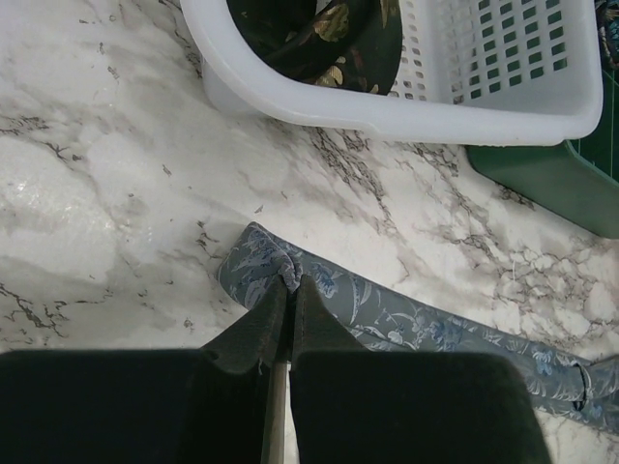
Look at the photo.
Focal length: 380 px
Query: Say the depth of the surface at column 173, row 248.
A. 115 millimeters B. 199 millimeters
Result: B
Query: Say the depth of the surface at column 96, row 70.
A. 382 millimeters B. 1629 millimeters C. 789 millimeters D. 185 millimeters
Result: D
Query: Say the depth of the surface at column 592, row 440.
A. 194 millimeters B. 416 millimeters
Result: B
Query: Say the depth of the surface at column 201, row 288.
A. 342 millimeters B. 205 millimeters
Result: B
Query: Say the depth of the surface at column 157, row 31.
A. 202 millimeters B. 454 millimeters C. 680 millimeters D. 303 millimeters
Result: A
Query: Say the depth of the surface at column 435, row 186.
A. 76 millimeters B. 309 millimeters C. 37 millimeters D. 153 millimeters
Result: B
